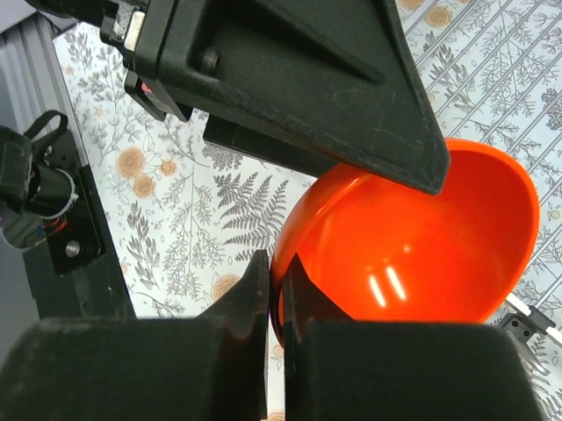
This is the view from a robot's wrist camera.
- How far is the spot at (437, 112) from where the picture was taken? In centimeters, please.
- 37.0 cm
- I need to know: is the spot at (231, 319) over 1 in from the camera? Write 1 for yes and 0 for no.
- 1
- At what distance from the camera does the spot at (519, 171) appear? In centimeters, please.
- 12.4 cm
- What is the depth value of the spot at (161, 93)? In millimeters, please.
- 81 mm
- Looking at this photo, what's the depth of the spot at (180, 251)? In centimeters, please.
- 39.9 cm
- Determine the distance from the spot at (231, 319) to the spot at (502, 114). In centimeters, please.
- 39.1 cm
